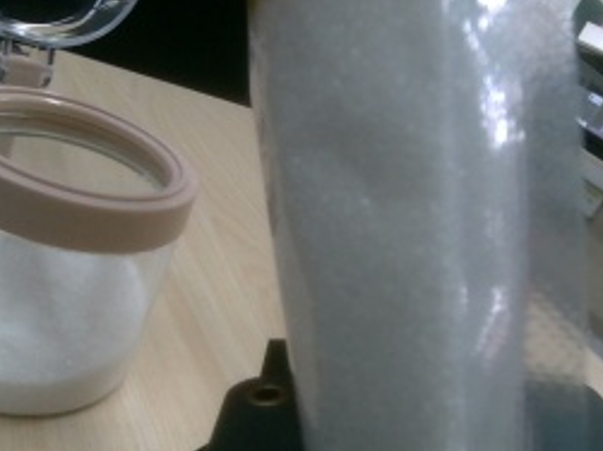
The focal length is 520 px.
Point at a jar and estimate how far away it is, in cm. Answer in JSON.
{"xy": [58, 193], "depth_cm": 13.8}
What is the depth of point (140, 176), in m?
0.190
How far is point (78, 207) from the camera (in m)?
0.140
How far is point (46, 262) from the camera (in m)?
0.150
